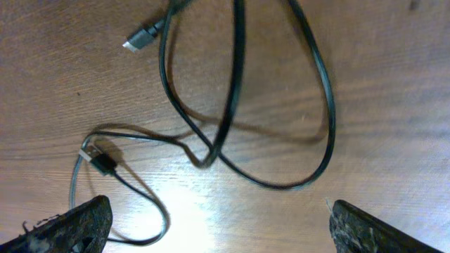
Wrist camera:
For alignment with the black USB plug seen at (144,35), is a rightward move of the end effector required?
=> Nope
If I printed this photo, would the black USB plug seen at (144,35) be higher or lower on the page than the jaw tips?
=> Higher
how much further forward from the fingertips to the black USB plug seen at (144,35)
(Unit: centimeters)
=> 7.7
